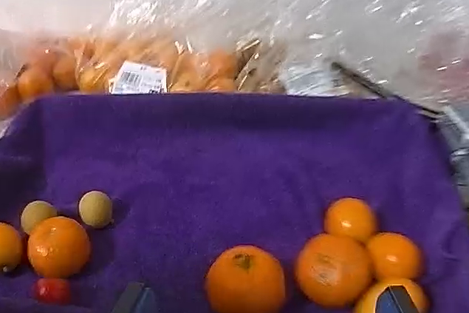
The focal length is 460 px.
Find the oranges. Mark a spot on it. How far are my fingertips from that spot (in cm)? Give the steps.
Where the fingertips would meet: at (270, 304), depth ≈ 12.9 cm
Oranges: at (335, 268), depth ≈ 23.9 cm
Forward = object depth − fingertip depth = 23.9 − 12.9 = 11.0 cm
Right of the fingertips ≈ 3.6 cm
Down from the fingertips ≈ 1.1 cm
Distance = √(forward² + right² + down²) = √(11.0² + 3.6² + 1.1²) = 11.6 cm
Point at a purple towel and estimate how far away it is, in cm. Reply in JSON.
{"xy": [228, 148], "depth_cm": 36.0}
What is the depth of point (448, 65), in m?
0.398
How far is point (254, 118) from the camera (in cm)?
36.5
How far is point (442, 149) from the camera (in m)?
0.327
